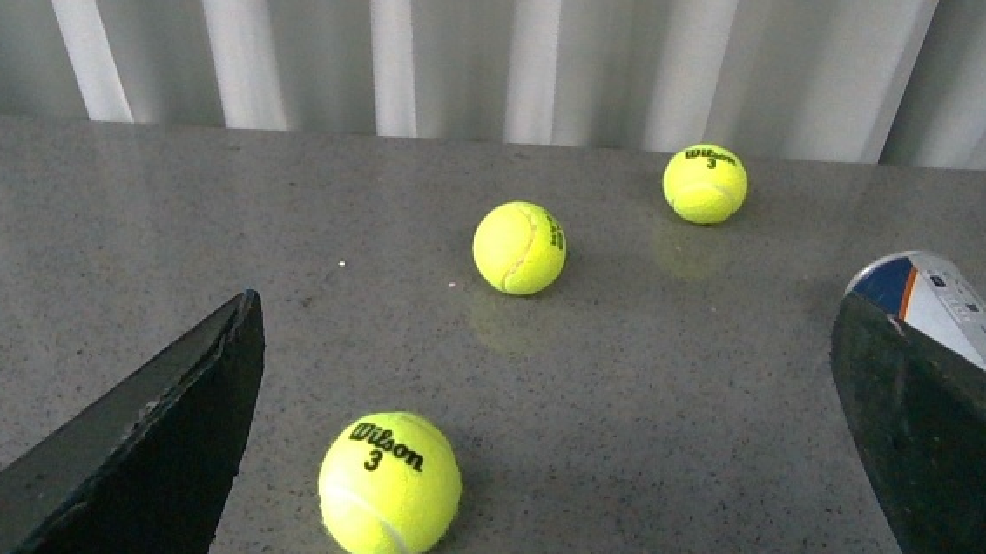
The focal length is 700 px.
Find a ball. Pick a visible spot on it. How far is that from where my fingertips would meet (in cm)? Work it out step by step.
Where the fingertips would meet: at (539, 322), depth ≈ 10.2 cm
Ball: at (392, 486), depth ≈ 30.7 cm
Forward = object depth - fingertip depth = 30.7 - 10.2 = 20.5 cm
Right of the fingertips ≈ -4.7 cm
Down from the fingertips ≈ 11.7 cm
Distance = √(forward² + right² + down²) = √(20.5² + (-4.7)² + 11.7²) = 24.1 cm
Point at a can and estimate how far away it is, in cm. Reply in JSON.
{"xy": [915, 286], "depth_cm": 40.1}
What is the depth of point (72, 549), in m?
0.060
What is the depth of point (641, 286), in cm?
52.6
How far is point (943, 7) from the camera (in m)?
0.640
